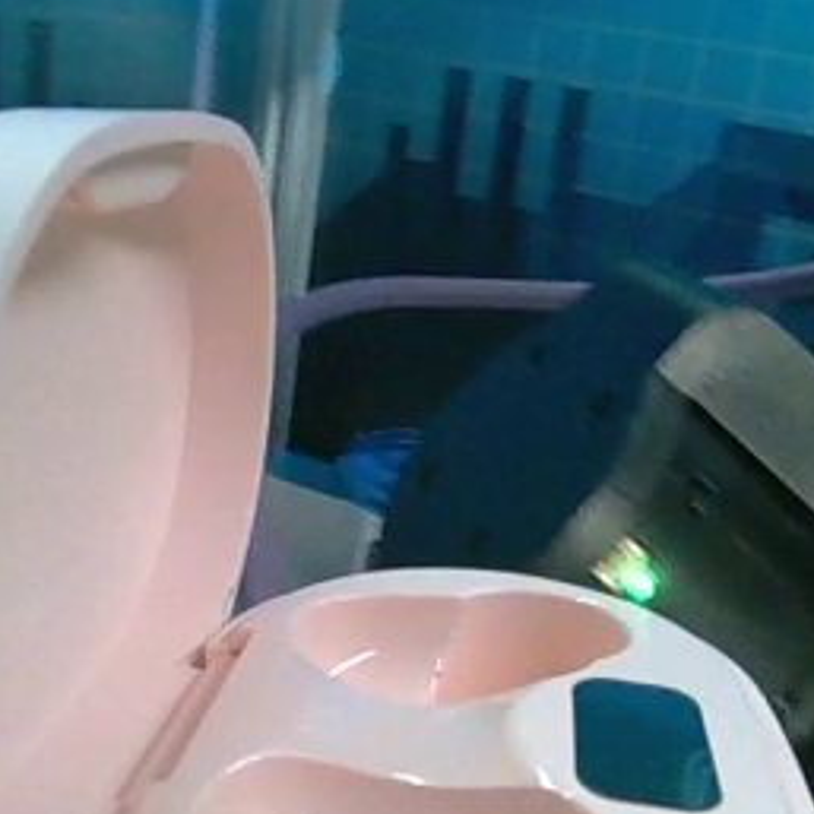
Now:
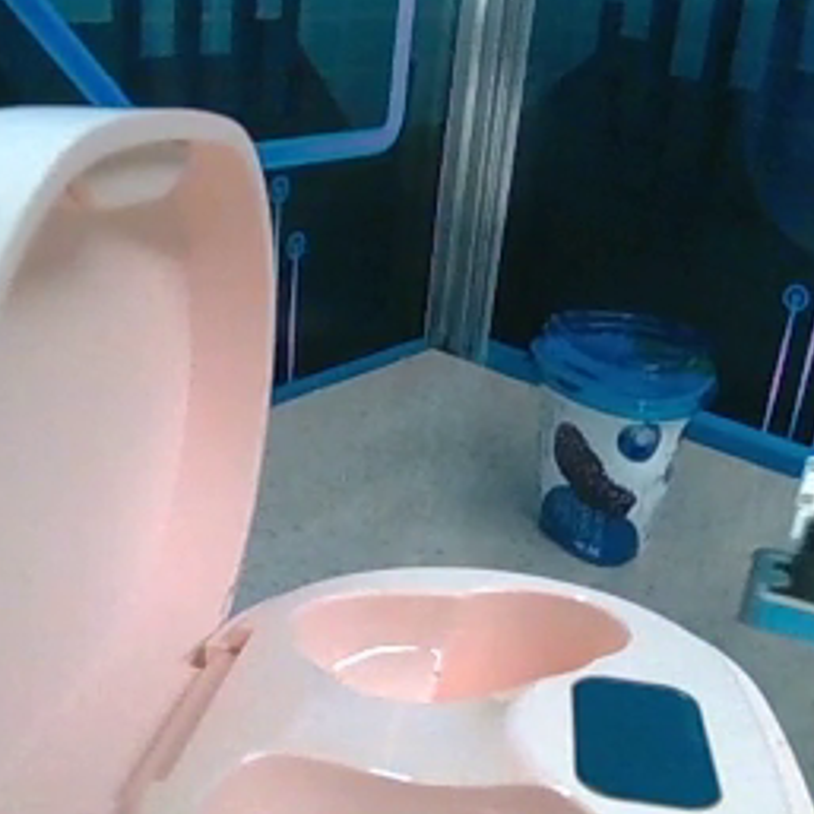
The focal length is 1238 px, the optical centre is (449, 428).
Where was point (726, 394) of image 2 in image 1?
hidden
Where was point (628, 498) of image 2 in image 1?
hidden
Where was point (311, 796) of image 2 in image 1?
moved
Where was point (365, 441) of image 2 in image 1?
hidden
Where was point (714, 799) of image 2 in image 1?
on the gripper
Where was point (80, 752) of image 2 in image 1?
on the gripper
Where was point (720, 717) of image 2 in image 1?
on the gripper
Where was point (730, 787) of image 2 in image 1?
on the gripper
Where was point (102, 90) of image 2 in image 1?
out of view
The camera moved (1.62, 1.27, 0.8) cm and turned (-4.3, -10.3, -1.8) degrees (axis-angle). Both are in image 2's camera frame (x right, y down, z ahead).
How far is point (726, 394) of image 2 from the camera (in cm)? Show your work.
Same point in image 1: hidden, so can't triangulate
Depth ≈ 86.3 cm
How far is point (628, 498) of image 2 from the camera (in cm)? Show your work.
Same point in image 1: hidden, so can't triangulate
Depth ≈ 61.6 cm
